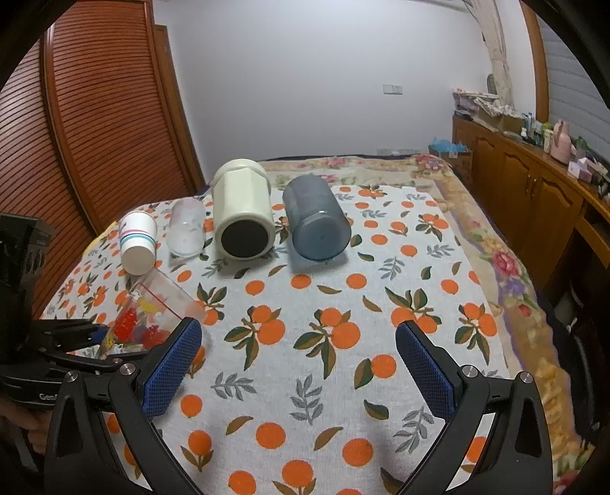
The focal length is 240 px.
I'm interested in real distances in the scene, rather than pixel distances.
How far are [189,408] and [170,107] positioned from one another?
1445 mm

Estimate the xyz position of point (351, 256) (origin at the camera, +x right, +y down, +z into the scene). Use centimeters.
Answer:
(6.0, 0.4, 26.3)

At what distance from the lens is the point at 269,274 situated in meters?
0.26

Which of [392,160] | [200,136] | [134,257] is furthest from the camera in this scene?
[200,136]

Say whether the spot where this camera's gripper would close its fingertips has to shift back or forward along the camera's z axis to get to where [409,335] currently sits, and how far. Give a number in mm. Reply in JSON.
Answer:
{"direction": "back", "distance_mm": 34}

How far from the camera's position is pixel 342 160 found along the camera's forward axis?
1.29 meters

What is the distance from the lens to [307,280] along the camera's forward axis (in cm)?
24.4

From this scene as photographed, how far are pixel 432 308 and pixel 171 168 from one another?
1.38 m

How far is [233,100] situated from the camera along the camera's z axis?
1.80 meters

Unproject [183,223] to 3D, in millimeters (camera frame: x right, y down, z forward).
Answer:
(-147, -37, 275)

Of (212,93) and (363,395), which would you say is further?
(212,93)

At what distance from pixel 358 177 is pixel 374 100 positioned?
1167mm

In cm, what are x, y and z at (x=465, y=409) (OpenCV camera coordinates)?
(5.0, 4.8, 4.5)

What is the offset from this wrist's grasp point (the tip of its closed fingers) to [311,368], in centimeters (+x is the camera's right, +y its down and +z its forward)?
(0.9, 5.4, 3.9)

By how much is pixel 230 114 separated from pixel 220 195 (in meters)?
2.13

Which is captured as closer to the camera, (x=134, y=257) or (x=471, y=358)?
(x=471, y=358)

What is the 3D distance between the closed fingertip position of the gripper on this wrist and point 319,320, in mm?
80

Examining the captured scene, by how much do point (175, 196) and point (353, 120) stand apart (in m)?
1.58

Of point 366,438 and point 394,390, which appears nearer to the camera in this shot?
point 366,438

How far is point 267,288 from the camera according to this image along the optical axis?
24.2 centimetres

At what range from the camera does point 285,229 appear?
0.32 meters

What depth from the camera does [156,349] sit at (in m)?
0.08

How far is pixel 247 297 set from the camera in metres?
0.23

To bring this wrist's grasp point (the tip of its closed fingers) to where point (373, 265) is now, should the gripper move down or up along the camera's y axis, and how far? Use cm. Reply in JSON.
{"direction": "up", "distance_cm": 2.3}

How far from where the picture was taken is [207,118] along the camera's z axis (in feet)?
6.36

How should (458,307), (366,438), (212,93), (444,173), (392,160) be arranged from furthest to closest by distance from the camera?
(212,93), (392,160), (444,173), (458,307), (366,438)

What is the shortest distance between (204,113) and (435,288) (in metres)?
2.46
